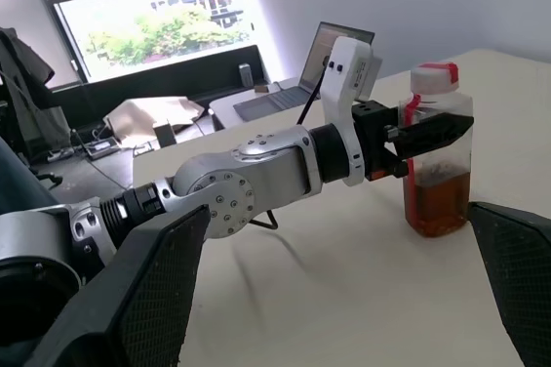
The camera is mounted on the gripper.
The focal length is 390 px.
[request] Scanning this photo from bottom to top, which do you reach first, the bottle at (436,186) or the small white cap at (432,77)?
[reply] The bottle
[request] If the hand sits mid-frame, which side of it, left or right, has more room to spare because of the small white cap at (432,77)?
[reply] Left
